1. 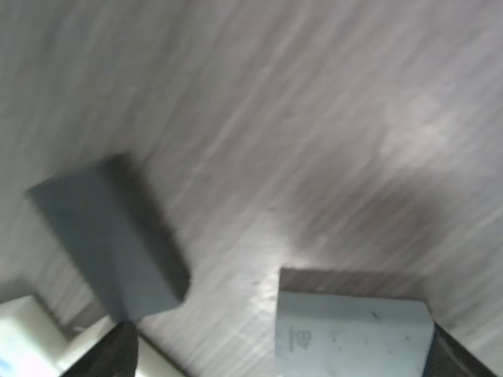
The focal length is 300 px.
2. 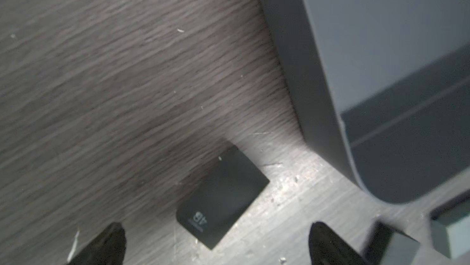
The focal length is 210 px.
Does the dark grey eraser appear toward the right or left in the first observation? Left
